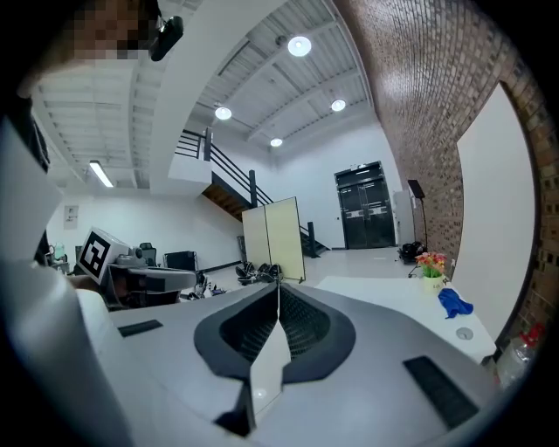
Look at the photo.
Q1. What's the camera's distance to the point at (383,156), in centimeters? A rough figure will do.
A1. 398 cm or so.

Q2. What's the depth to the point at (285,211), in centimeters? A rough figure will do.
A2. Depth: 291 cm.

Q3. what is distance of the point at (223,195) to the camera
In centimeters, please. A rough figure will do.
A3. Close to 395 cm.

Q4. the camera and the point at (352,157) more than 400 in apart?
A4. no

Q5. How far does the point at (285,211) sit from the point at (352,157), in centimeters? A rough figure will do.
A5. My estimate is 416 cm.

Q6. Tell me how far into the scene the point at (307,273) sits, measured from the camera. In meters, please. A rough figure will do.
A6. Estimated at 3.17 m.

